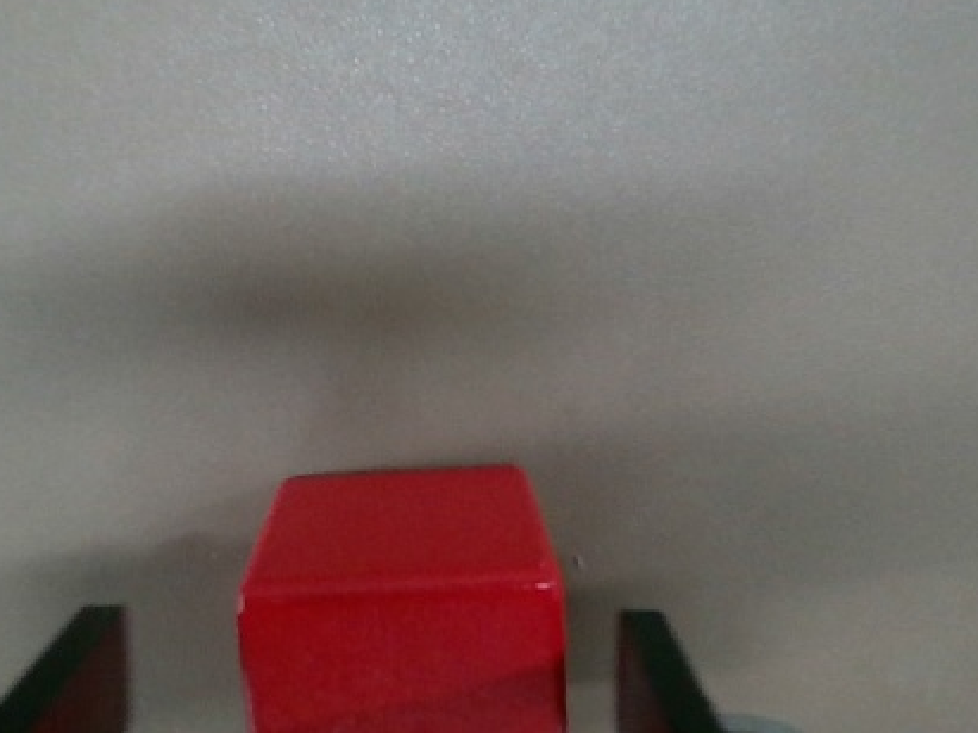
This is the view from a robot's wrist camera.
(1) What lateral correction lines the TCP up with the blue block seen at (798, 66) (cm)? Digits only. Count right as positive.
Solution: not in the image
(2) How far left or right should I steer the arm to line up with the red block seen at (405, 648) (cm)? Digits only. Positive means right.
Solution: 0.7
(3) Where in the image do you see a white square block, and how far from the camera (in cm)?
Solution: not in view
